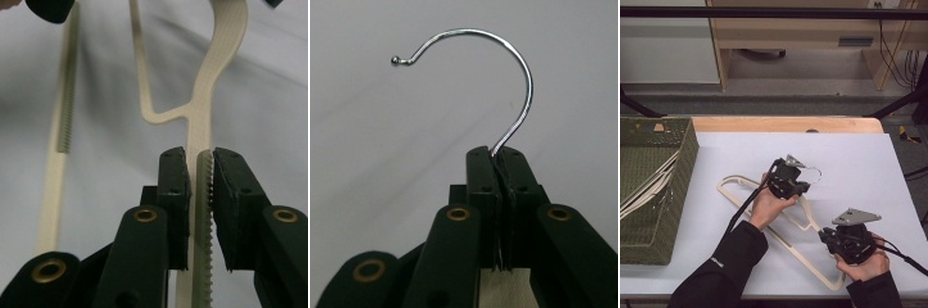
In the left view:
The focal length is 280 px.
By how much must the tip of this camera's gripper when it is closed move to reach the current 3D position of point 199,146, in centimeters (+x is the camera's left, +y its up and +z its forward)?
(0.0, 0.9, -0.5)

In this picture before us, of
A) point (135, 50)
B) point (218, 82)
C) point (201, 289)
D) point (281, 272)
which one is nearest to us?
point (281, 272)

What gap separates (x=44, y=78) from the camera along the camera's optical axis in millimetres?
224

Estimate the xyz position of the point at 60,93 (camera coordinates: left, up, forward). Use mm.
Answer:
(69, 46, 216)

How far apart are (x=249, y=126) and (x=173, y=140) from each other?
0.052 m

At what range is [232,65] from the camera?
0.208m

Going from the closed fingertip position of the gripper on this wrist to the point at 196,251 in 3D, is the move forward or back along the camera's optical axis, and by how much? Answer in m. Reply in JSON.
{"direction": "back", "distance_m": 0.028}

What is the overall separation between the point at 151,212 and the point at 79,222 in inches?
4.26

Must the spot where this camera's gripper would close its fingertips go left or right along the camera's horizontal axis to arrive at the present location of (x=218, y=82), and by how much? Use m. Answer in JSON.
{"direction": "right", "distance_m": 0.030}

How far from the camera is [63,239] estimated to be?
0.164 m

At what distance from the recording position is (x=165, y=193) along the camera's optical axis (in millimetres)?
76

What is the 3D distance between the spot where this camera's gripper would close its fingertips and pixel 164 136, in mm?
79

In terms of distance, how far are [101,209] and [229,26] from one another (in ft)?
0.413

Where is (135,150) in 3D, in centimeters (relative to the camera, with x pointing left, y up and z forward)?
(1.2, 0.2, 18.6)

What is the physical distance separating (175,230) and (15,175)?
0.483ft

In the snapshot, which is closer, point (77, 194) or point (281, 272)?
point (281, 272)

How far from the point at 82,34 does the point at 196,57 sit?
4.00 inches

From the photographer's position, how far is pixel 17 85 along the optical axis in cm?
22.4

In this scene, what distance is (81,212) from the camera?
0.560ft

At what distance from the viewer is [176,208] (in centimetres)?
7.5

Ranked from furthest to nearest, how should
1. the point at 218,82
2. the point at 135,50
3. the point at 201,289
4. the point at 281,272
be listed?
the point at 135,50
the point at 218,82
the point at 201,289
the point at 281,272

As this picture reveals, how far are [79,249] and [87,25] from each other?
0.618 ft

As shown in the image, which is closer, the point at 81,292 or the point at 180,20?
the point at 81,292

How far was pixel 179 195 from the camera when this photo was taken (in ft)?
0.247

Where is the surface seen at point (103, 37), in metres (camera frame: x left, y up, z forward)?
(0.042, 0.098, 0.238)

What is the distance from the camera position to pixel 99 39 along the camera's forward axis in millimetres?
237
